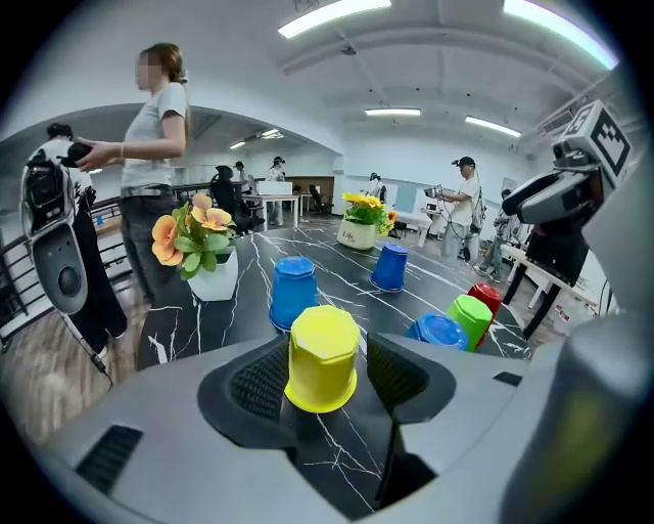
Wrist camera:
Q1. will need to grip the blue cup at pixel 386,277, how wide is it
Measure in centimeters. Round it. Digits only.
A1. 5

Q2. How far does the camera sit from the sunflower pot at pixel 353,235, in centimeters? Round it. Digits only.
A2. 47

